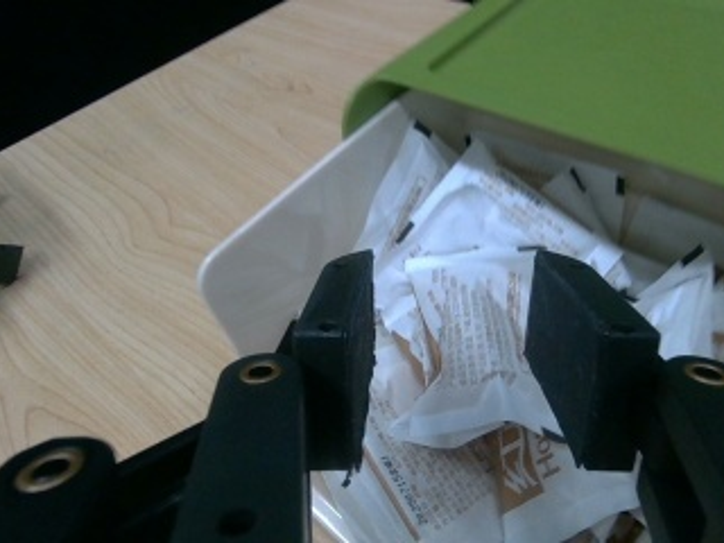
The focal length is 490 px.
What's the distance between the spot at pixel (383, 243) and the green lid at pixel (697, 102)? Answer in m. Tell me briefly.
From the spot at pixel (383, 243) to the green lid at pixel (697, 102) it is 0.107 meters.

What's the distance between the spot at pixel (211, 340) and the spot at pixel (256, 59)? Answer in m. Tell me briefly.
From the spot at pixel (211, 340) to the spot at pixel (256, 59) it is 0.305 meters.

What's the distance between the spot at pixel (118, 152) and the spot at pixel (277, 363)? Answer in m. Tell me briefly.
From the spot at pixel (118, 152) to the spot at pixel (277, 363) it is 0.377 meters.

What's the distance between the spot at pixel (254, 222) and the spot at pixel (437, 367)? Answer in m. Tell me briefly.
From the spot at pixel (254, 222) to the spot at pixel (437, 367) it is 0.067 meters.

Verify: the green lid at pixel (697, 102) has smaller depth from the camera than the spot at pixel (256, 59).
yes

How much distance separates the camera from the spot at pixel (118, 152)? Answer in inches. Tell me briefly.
Measured from the camera, the spot at pixel (118, 152) is 15.4 inches away.

